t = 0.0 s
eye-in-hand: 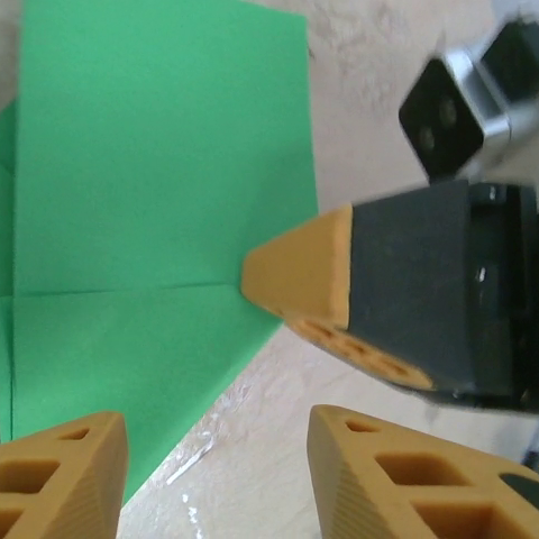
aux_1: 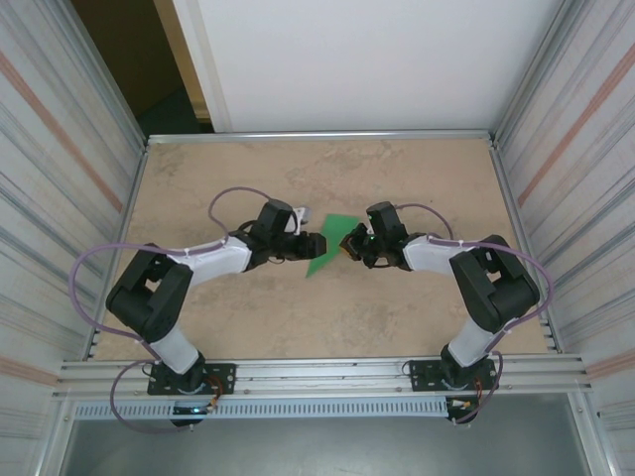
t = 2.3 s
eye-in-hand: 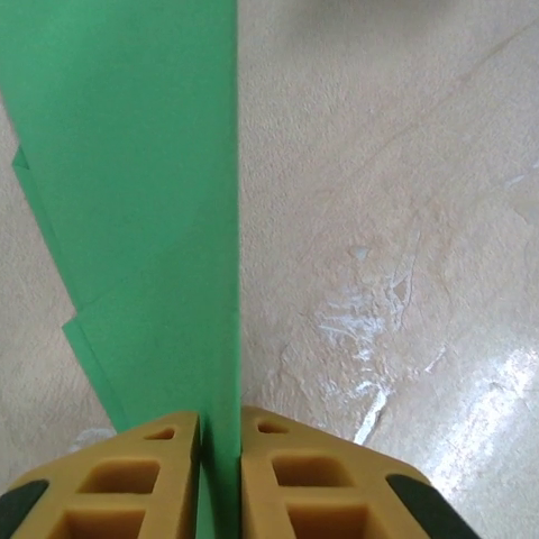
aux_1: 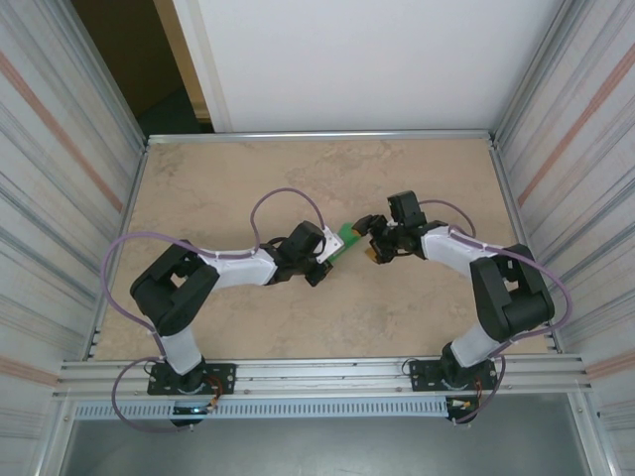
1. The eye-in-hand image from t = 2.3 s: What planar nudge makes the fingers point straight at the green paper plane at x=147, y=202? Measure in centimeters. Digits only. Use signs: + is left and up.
(1.9, 3.4)
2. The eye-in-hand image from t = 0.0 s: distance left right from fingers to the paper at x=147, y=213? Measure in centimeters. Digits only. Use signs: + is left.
2.1
